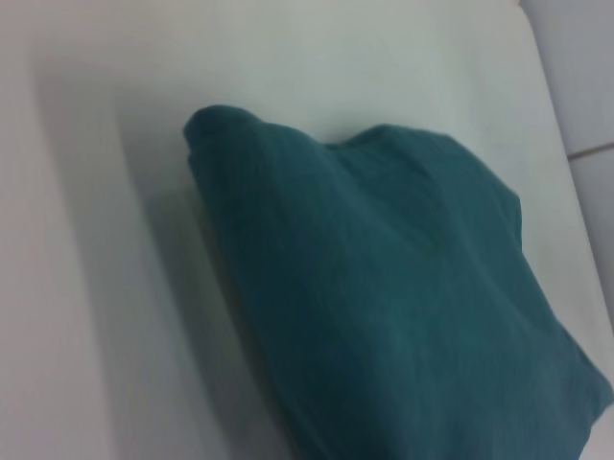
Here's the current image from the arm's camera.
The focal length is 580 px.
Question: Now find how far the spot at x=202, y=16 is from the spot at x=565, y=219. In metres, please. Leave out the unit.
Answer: 0.445

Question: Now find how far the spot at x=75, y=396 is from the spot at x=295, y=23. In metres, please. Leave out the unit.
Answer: 0.198

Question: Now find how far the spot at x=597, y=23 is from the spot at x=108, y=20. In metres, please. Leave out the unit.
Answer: 0.574

